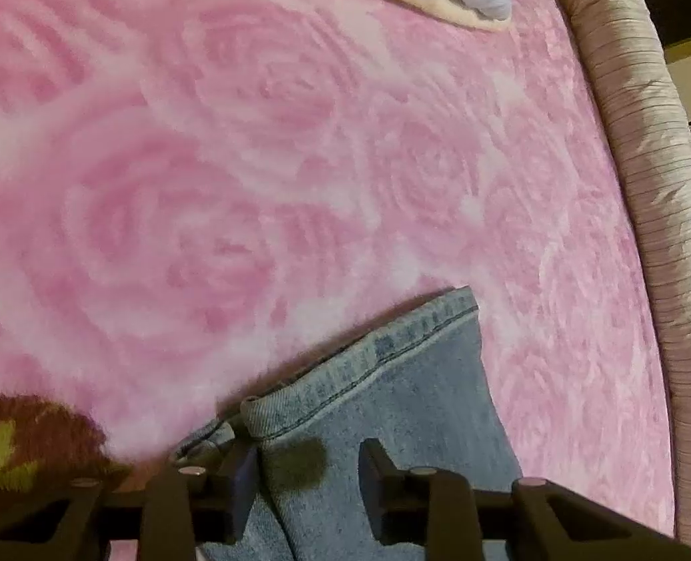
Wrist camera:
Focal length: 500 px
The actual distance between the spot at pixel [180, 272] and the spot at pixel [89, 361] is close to 4 cm.
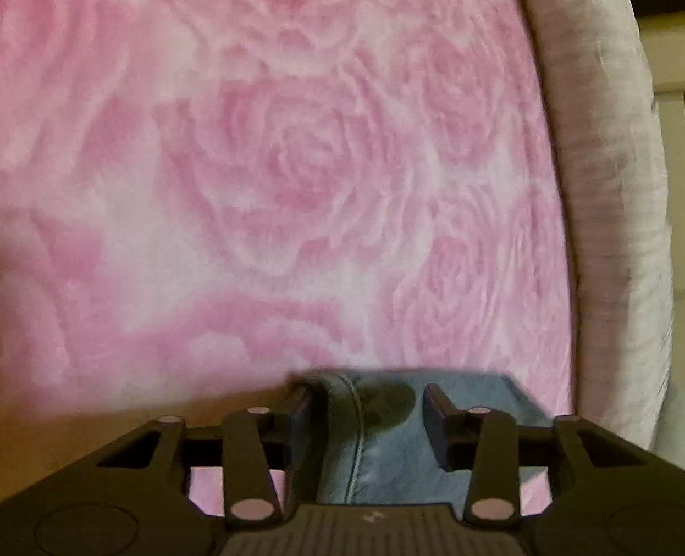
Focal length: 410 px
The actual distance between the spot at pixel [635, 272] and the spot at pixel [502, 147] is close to 20 cm.
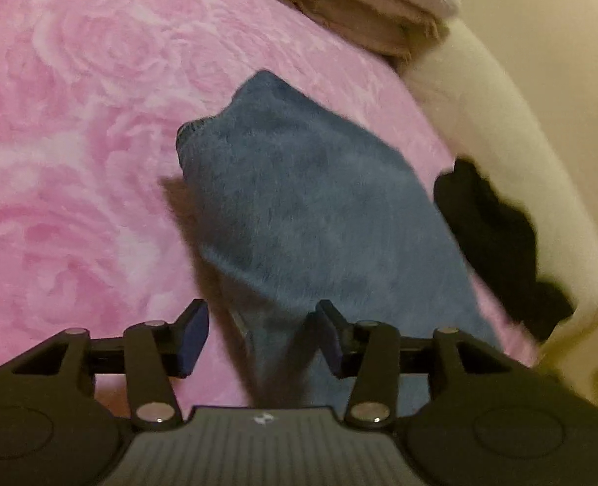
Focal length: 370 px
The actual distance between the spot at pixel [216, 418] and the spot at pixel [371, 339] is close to 5 cm.
